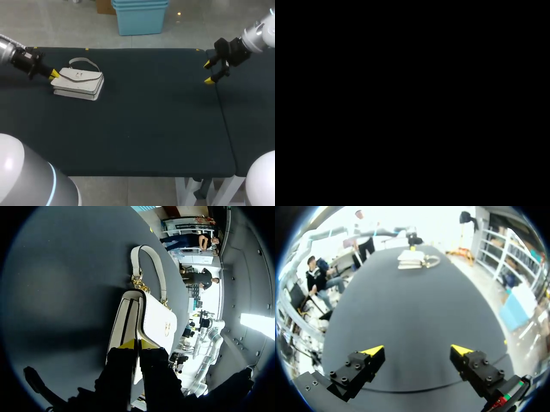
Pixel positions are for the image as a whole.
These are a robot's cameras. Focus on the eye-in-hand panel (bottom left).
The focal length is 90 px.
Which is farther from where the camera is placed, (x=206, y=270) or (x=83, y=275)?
(x=206, y=270)

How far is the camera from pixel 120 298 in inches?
5.54

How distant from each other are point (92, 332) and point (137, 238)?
198mm

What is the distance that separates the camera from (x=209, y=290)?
4122 mm

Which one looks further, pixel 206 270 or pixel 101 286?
pixel 206 270

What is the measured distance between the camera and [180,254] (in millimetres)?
3179

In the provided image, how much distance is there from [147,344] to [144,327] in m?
0.02

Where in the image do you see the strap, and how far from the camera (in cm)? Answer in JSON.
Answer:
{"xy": [158, 265], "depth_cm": 22.2}

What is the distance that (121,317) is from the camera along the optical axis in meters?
0.13

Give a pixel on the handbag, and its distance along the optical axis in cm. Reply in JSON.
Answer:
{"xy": [154, 322], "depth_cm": 14.2}

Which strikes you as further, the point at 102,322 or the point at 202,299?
the point at 202,299

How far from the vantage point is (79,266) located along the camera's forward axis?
3.19 inches

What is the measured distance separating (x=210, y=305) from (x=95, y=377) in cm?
602.4

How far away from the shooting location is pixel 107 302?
0.12 m

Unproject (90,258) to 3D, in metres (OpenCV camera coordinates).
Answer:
(-0.058, -0.061, 0.090)

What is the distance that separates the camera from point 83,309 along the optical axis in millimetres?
95

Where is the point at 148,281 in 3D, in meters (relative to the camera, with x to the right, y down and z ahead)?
(0.027, -0.063, 0.208)

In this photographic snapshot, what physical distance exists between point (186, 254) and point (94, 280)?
4.80 metres

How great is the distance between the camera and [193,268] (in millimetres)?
4328
